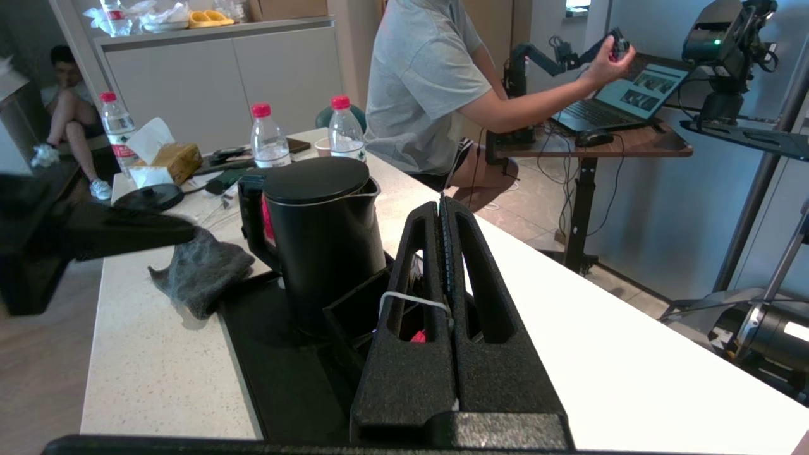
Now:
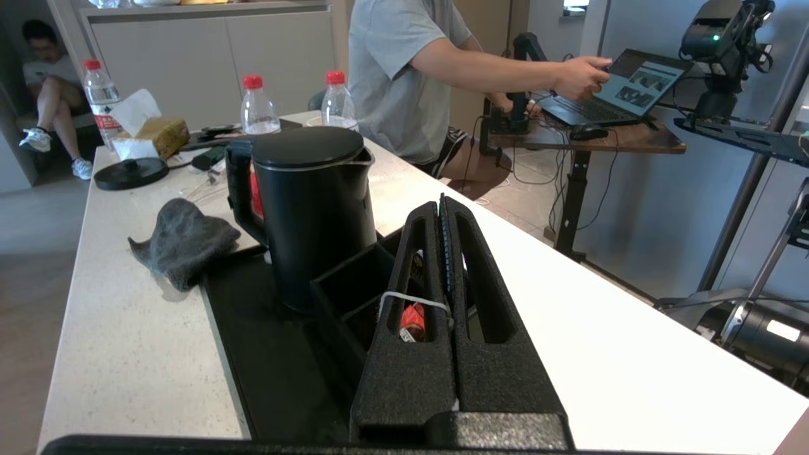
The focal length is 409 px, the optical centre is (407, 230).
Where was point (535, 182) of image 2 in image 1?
[544, 185]
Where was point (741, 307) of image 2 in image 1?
[756, 309]
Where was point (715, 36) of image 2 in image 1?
[717, 41]
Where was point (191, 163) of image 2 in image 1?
[204, 187]
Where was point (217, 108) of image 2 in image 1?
[225, 126]
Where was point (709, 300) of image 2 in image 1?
[725, 301]
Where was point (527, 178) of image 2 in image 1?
[536, 181]
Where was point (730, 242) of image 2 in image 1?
[745, 242]
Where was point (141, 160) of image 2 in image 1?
[157, 186]
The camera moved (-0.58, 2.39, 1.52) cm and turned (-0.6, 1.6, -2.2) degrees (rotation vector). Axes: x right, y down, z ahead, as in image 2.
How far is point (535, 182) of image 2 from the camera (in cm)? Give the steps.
In image 1: (544, 185)
Lens distortion: small
With the camera's turn undone = (544, 185) rotated by (0.6, -1.6, 2.2) degrees = (533, 186)
Shift in y = 186 - 182 = 4 px, too small to triangulate
Depth by eye ≈ 247.4 cm
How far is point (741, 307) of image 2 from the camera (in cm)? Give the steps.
In image 1: (756, 309)
Lens distortion: small
With the camera's turn undone = (756, 309) rotated by (0.6, -1.6, 2.2) degrees = (733, 316)
Shift in y = 316 - 307 = 9 px, too small to triangulate
Depth by eye ≈ 93.5 cm
